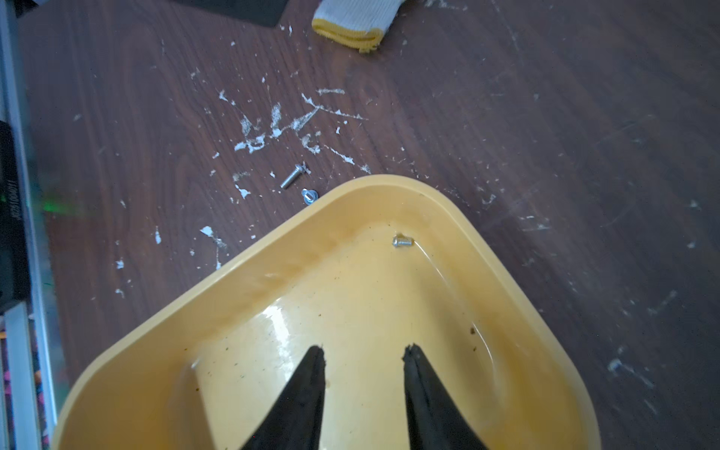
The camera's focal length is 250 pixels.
For the fingertips to be even with the small silver screw located at [301, 169], the arm must advance 13.7 cm.
The small silver screw located at [301, 169] lies to the gripper's left.
